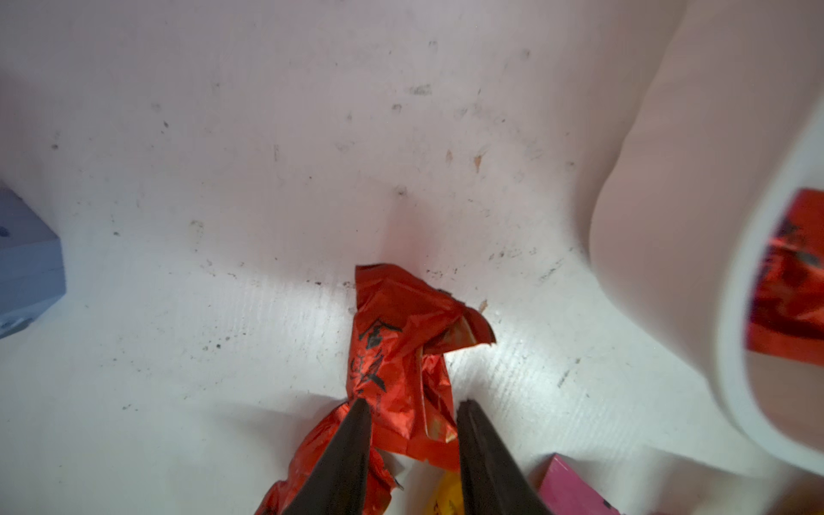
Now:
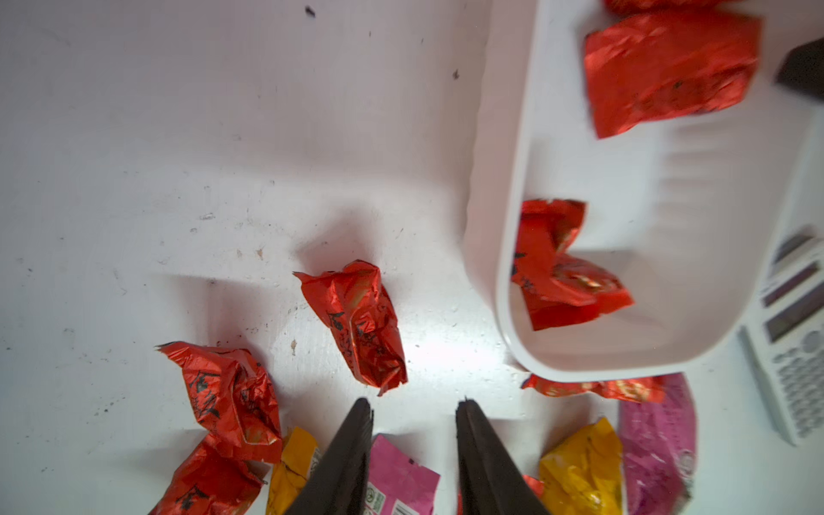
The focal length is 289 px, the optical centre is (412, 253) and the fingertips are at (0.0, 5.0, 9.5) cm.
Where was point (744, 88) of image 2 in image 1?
out of view
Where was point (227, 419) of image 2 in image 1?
[395, 395]
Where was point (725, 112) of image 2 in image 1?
out of view
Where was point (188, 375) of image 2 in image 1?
[362, 321]
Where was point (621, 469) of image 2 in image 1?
out of view
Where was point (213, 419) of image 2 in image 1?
[376, 390]
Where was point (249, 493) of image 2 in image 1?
[381, 498]
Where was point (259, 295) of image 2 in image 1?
[458, 225]
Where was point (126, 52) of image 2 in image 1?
out of view
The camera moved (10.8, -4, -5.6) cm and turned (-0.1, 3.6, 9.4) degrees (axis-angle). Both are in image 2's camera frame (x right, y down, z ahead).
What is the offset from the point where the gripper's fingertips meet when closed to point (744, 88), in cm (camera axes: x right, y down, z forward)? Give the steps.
In image 1: out of view, so can't triangulate
Estimated depth: about 15.3 cm
Right of the camera: about 17.7 cm
Down from the camera: about -8.3 cm
Offset = (right, down, depth) - fingertips = (17.7, -8.3, 15.3) - (0.0, 5.0, 9.5) = (17.7, -13.3, 5.8) cm
Would closing now pinch that exact spot? no
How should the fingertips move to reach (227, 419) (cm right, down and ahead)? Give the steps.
In image 1: (395, 395)
Lens distortion: small
Without the rotation = (395, 395) rotated by (0.1, -3.6, -9.4) degrees = (400, 397)
Parallax in x = 400 - 227 = 173 px
Pixels from centre = 400 - 412 = -12 px
Depth = (focal length * move right - pixels from centre * move ahead) / parallax = (289 * 10.8 - (-12) * (-5.6)) / 173 = (3121.2 - 67.2) / 173 = 3054 / 173 = 17.7 cm
Right of the camera: about -11.4 cm
Down from the camera: about 9.6 cm
Offset = (right, down, depth) - fingertips = (-11.4, 9.6, 17.7) - (0.0, 5.0, 9.5) = (-11.4, 4.6, 8.2) cm
Would closing now pinch that exact spot? no
